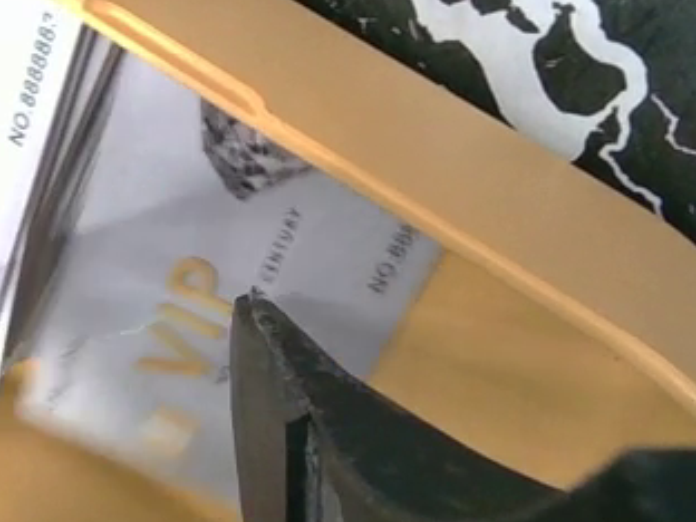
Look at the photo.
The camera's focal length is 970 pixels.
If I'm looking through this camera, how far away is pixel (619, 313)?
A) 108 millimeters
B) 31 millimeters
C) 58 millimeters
A

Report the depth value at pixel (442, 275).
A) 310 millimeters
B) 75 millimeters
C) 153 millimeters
C

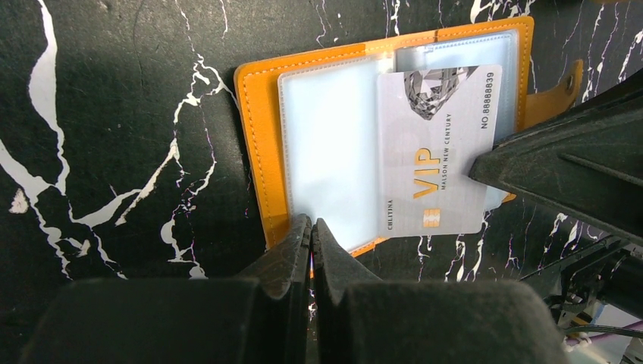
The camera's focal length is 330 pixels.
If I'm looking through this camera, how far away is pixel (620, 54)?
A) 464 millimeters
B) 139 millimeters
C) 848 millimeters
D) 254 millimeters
D

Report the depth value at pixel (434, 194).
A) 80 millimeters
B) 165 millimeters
B

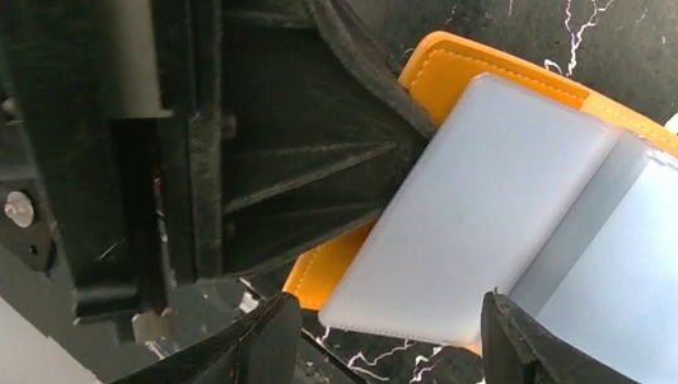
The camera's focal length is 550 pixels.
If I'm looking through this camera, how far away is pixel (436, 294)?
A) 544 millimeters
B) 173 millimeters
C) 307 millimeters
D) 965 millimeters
B

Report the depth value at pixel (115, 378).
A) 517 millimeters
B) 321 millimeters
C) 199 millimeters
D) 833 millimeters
B

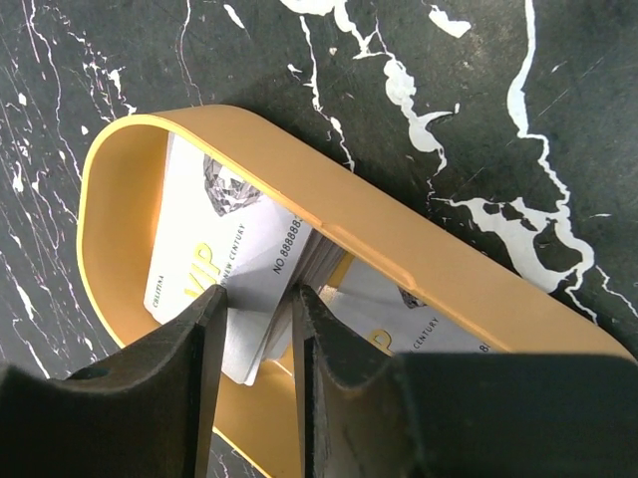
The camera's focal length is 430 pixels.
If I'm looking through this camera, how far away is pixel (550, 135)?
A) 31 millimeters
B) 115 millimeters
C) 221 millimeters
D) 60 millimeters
B

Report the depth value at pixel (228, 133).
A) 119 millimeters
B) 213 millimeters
A

